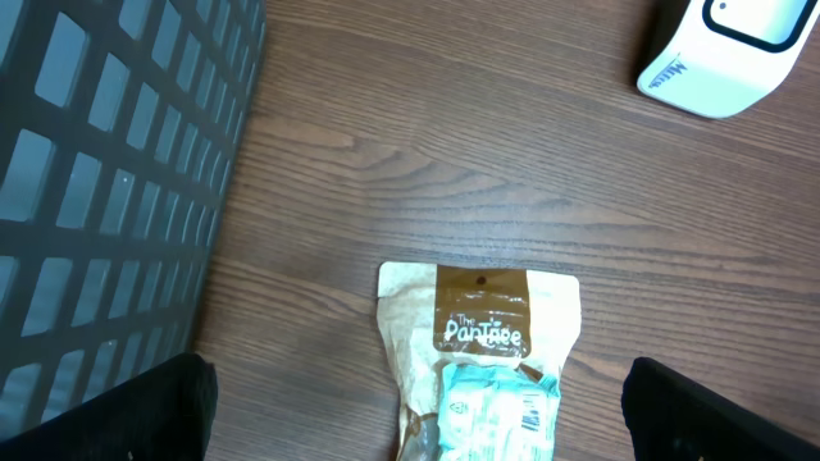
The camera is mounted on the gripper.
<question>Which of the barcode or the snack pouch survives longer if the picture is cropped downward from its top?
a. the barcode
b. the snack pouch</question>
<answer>a</answer>
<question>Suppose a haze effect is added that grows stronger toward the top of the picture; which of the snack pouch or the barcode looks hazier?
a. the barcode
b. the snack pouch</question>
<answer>b</answer>
